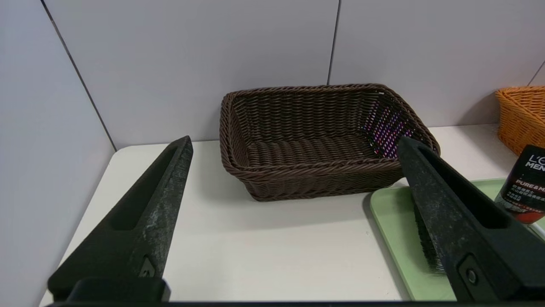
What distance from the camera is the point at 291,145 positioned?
512 millimetres

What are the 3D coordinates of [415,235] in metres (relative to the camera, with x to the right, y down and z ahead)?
(0.200, 0.115, 0.374)

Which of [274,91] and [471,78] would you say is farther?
[471,78]

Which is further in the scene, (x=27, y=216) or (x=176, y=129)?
(x=176, y=129)

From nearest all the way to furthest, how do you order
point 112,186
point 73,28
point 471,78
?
point 73,28
point 112,186
point 471,78

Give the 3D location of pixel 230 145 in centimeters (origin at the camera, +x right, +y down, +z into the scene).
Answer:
(-5.3, -0.9, 37.1)

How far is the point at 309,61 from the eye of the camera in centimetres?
45.1

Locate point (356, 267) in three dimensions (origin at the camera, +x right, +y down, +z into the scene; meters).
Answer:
(0.109, 0.146, 0.345)

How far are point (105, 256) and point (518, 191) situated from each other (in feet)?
1.489

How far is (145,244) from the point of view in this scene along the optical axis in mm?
73

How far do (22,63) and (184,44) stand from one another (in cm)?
19.5

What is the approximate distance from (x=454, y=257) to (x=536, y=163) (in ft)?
1.178

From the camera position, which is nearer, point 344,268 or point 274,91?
point 344,268

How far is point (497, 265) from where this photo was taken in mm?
65

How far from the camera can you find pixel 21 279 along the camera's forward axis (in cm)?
30.2

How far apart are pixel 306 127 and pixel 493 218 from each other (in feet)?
1.454

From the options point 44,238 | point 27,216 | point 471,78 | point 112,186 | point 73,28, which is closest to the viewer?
point 27,216

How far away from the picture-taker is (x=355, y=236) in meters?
0.377

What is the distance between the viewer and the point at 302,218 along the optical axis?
400 millimetres

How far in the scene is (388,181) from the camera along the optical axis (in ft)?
1.320

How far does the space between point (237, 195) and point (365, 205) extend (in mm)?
197

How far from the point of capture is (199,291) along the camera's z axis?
32.5cm

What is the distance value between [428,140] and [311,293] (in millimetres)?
257
